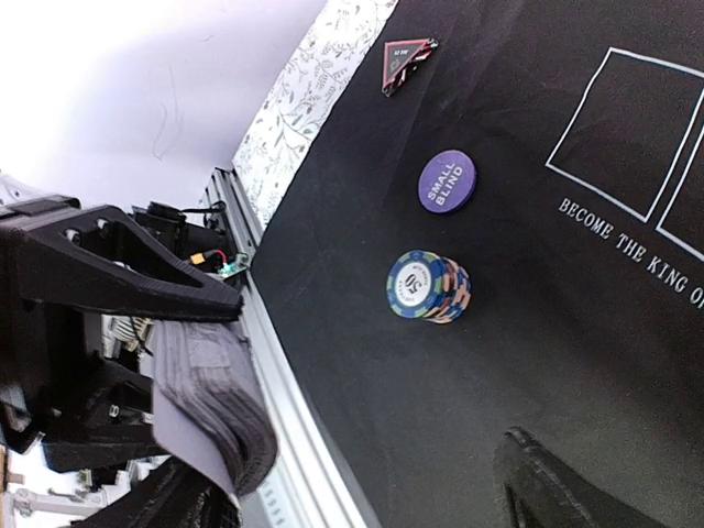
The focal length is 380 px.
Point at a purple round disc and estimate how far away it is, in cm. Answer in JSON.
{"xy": [447, 180], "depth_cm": 25.0}
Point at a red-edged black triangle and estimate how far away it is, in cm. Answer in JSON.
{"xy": [404, 61], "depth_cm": 30.4}
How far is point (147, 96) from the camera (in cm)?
52.3
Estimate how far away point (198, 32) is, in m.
0.499
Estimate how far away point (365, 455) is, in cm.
25.1
